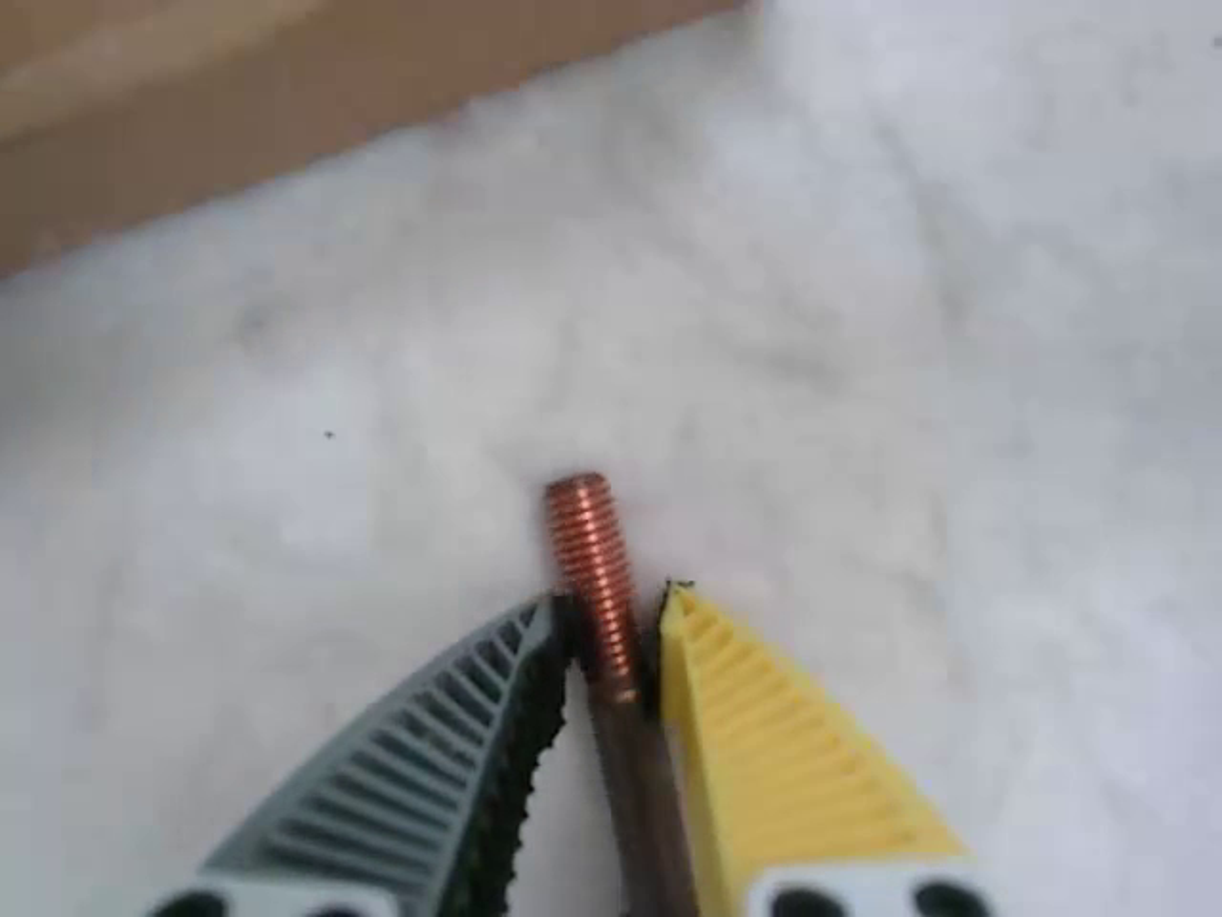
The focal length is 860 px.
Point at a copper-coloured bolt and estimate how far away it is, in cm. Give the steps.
Position in the image: (596, 574)
Opposite edges: (568, 478), (631, 700)
Size in the image = √((631 − 568)² + (700 − 478)²) = 231 px
Physical size ≈ 3.1 cm
Depth = focal length × physical size ÷ size in the image = 860 × 3.1 ÷ 231 = 11.5 cm
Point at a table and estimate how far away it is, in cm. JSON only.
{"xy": [917, 383], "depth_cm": 12.2}
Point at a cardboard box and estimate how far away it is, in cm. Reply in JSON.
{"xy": [230, 115], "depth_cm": 8.6}
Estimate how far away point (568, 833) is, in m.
0.12
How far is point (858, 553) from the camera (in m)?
0.12
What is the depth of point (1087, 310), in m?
0.12
